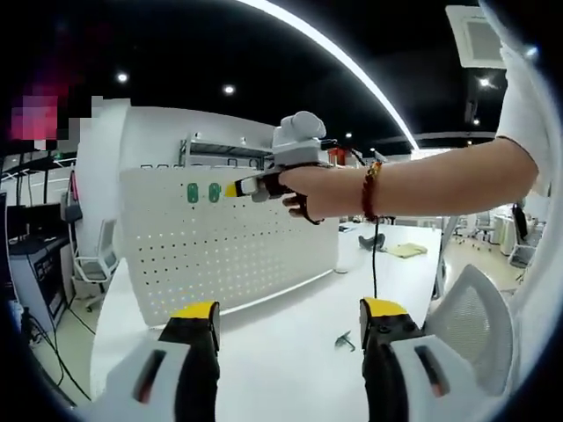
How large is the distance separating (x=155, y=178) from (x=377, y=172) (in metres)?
0.392

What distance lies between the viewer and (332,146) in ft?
0.794

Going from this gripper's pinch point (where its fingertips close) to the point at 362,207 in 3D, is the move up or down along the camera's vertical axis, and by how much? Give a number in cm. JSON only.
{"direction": "up", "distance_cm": 5.8}

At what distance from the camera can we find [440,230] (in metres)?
1.385

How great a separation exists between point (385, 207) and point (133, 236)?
433 millimetres

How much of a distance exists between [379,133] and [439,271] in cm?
507.5

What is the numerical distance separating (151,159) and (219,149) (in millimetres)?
1052

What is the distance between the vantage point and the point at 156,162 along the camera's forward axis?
2.131m

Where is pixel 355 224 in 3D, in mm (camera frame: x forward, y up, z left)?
(2074, -114, -815)

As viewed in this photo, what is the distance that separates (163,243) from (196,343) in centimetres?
34.9

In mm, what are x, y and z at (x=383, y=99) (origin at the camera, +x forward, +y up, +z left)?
(2150, 1758, -1492)

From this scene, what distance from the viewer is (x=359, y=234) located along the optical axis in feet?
4.921

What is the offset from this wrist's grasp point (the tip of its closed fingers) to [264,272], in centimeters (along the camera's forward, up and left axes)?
(38.6, -11.3, 6.0)

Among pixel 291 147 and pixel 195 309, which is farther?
pixel 291 147

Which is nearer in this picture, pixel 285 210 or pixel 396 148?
pixel 285 210

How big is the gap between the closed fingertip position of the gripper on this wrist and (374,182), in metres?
0.131

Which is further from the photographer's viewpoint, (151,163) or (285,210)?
(151,163)

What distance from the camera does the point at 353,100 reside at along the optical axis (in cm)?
307.9

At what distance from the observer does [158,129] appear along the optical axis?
2.086m

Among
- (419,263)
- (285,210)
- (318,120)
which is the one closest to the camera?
(318,120)

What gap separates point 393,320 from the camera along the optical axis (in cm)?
7.2

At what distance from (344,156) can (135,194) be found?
5.489 meters

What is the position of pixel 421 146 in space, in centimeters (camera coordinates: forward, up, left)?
(449.8, 219.8, -434.7)

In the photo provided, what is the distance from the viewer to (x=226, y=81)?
2277 mm

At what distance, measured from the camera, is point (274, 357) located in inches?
11.13

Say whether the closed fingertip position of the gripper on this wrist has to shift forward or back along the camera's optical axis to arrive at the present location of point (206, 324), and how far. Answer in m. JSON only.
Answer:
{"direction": "back", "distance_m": 0.048}

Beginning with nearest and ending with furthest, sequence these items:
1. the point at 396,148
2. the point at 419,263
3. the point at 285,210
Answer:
the point at 285,210
the point at 419,263
the point at 396,148
